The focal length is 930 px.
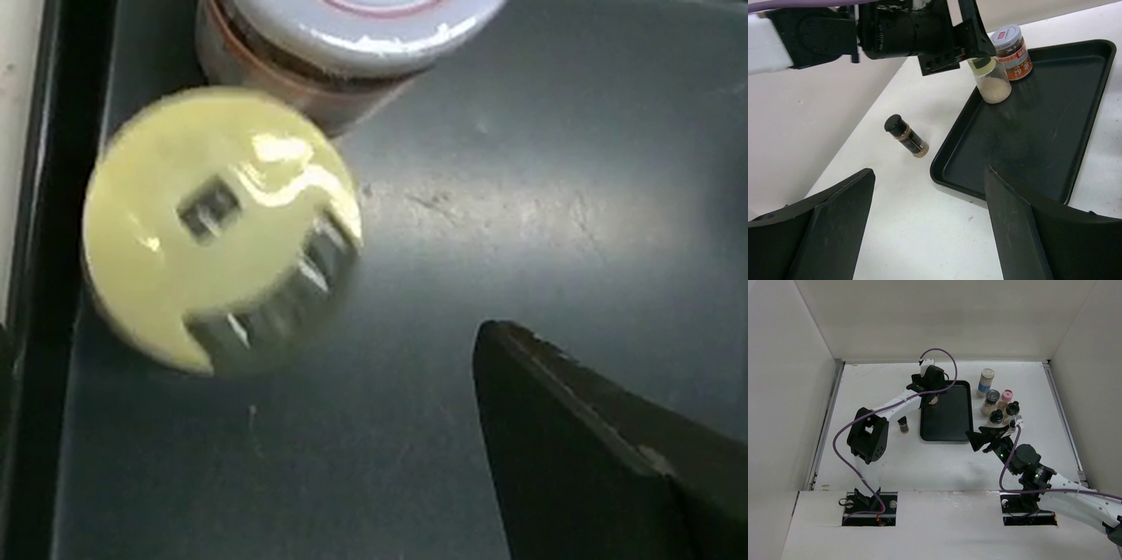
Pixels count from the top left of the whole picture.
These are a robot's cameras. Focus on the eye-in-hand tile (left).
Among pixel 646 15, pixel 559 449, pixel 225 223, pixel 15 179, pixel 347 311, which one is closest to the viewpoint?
pixel 559 449

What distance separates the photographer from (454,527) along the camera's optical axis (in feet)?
0.90

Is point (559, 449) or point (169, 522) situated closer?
point (559, 449)

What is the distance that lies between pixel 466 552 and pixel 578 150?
122 mm

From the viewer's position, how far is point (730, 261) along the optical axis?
0.962ft

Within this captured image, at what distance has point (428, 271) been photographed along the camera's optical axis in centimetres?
27.1

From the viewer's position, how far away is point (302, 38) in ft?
0.55

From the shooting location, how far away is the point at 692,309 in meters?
0.29

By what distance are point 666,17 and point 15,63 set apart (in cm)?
19.3

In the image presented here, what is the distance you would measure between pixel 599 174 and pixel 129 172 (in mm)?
172

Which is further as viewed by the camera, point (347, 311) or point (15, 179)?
point (347, 311)

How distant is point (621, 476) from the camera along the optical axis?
0.09 meters

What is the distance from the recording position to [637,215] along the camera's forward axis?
0.939ft

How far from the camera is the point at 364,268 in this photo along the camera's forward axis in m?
0.27

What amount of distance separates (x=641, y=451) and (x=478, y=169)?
188 mm

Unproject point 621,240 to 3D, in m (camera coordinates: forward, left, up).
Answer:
(0.285, -0.073, 0.012)

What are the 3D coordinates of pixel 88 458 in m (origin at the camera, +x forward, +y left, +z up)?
(0.249, 0.078, -0.049)
